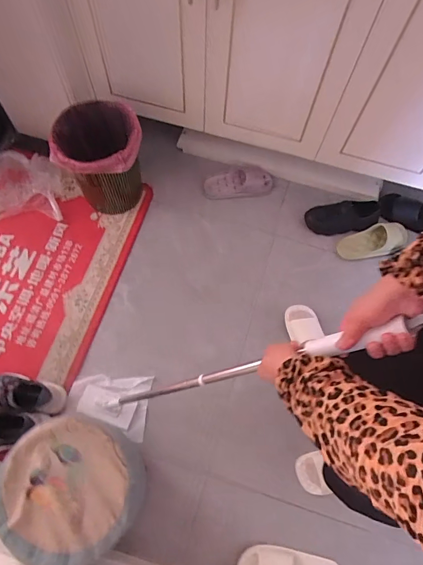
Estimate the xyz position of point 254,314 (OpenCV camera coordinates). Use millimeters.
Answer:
(140, 106, 1211)

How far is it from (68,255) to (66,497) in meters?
0.769

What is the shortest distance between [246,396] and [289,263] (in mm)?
478

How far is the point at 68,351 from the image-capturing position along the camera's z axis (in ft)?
3.734

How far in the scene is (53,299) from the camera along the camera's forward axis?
3.990 feet

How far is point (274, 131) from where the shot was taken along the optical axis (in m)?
1.253

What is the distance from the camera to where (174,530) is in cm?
96.3

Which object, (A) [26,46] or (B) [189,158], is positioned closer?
(A) [26,46]

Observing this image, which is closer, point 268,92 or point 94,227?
point 268,92

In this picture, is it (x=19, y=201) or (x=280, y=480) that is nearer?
(x=280, y=480)

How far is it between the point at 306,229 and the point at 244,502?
93.2cm

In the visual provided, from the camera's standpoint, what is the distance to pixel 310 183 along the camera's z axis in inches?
57.00

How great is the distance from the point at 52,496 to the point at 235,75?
1147 millimetres

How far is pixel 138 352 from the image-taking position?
1.158 m

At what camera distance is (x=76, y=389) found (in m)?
1.082

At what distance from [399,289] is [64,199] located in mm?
1282

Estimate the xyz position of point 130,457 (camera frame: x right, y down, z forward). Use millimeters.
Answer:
(-224, 485, 1024)

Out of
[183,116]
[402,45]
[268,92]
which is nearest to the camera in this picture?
[402,45]

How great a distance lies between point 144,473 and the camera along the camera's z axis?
1.017 m

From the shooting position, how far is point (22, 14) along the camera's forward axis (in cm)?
109.2

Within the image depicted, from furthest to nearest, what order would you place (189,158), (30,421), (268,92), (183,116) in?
(189,158)
(183,116)
(268,92)
(30,421)

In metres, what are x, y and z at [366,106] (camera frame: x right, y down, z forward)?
(0.434, -0.494, 1.050)

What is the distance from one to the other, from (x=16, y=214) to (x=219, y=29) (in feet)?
2.937
